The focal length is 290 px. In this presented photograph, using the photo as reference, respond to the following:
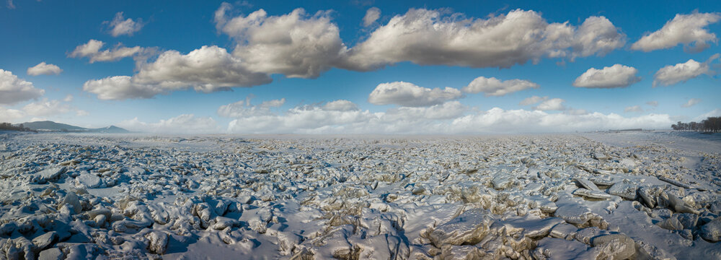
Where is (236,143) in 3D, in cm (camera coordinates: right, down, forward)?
(-1083, 116, 2566)

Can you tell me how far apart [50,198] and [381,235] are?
21.5 feet

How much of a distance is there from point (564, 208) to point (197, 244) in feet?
21.6

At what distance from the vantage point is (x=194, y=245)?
4.71m

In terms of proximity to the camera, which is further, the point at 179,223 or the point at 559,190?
the point at 559,190

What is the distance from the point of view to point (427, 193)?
23.9ft

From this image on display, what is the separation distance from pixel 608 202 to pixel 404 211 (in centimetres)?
400

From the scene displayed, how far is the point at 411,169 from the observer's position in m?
10.4

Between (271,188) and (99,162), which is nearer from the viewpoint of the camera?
(271,188)

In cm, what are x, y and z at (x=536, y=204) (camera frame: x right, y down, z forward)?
(359, 153, 602)

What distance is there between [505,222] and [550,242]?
0.88 m

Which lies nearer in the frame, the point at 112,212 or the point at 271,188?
the point at 112,212

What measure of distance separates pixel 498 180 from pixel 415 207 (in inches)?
115

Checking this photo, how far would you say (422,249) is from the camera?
15.3 feet

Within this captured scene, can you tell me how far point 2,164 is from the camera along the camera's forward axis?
900cm

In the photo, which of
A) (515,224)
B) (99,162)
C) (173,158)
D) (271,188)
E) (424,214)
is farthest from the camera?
(173,158)

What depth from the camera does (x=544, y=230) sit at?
4.68m

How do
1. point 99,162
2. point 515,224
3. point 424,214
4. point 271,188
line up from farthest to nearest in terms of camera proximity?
point 99,162 → point 271,188 → point 424,214 → point 515,224

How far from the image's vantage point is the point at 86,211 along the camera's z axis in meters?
5.34

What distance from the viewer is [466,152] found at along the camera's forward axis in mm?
15836

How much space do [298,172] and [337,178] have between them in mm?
1669

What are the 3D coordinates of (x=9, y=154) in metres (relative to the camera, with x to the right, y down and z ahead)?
(-13.09, 0.90, 10.97)

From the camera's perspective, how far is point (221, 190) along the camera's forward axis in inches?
298
